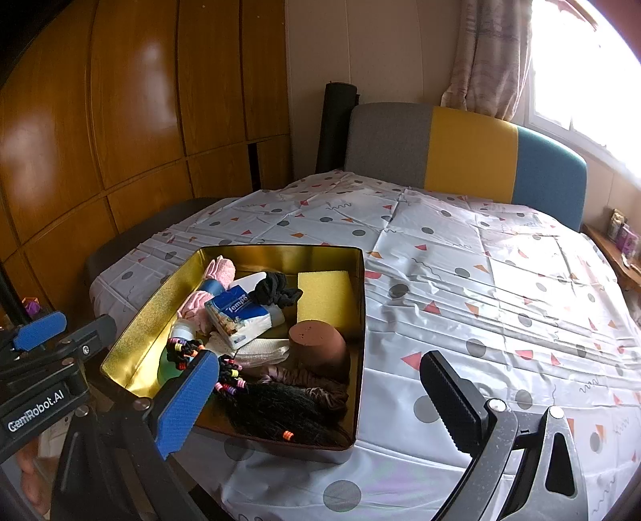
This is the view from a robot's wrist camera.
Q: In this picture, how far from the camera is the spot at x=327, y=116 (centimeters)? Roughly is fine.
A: about 105 centimeters
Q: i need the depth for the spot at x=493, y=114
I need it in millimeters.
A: about 688 millimeters
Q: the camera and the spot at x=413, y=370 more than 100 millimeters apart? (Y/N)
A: Y
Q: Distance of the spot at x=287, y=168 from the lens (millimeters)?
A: about 1444 millimeters
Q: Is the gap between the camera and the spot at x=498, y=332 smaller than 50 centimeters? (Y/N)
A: Y
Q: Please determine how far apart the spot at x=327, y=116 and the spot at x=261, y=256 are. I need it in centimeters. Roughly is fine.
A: about 104 centimeters
